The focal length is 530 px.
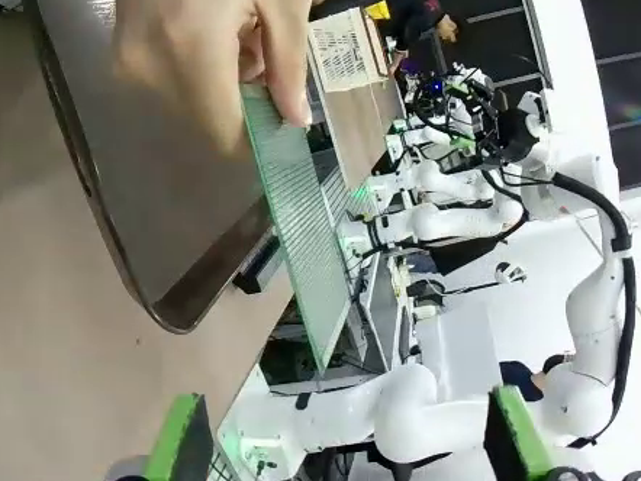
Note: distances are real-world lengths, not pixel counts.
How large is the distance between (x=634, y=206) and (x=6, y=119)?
6161 mm

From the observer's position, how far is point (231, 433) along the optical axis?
963 mm

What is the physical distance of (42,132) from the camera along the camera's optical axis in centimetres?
50.0

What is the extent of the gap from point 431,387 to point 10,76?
0.867 meters

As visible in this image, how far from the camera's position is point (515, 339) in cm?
414.0

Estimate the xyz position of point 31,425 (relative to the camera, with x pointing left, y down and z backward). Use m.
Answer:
(0.266, 0.168, -0.408)

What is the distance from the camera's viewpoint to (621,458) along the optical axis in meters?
2.673

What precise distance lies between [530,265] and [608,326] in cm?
454.8

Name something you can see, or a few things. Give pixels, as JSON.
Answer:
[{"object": "thin green PCB", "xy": [305, 232]}]

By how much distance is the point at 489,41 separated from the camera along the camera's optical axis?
208.44 inches

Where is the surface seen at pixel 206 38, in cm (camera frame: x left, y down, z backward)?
(4.1, -7.2, -17.4)

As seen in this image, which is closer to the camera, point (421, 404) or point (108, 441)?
point (108, 441)

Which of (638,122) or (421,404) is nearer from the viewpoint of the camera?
(421,404)

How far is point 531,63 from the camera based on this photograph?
5.260 m

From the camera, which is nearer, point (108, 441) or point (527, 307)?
point (108, 441)

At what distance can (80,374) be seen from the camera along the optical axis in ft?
1.600

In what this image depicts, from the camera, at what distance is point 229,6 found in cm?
17.8

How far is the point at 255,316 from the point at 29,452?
535mm
